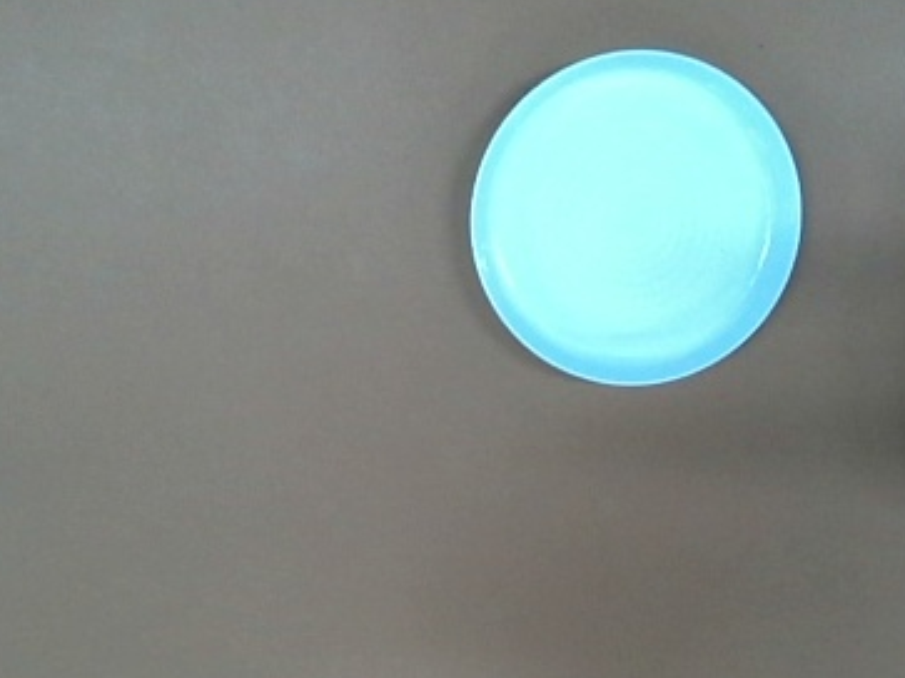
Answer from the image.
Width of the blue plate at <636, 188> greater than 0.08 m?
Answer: yes
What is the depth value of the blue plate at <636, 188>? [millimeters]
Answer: 554 mm from the camera.
